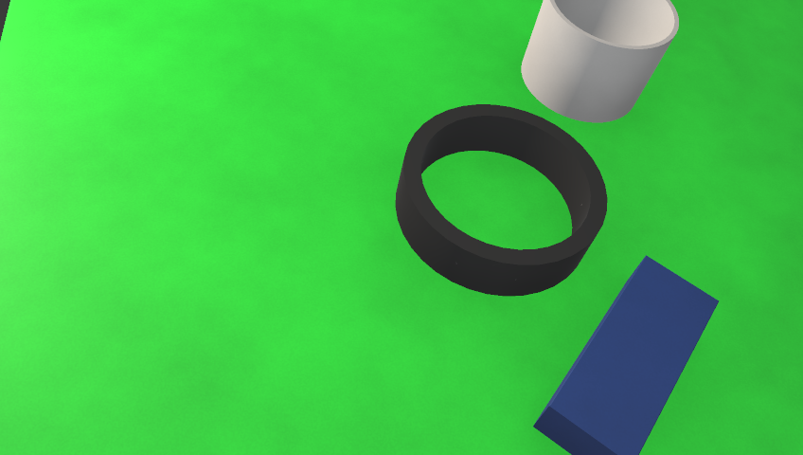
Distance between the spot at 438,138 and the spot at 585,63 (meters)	0.085
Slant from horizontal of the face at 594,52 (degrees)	89
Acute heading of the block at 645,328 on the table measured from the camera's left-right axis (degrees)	54
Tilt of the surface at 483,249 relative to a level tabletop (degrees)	0
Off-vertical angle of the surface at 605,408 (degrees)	90
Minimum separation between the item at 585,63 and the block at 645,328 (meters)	0.098
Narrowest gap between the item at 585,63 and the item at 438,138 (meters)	0.036
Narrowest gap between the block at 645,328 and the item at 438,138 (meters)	0.021
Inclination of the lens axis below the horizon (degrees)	52
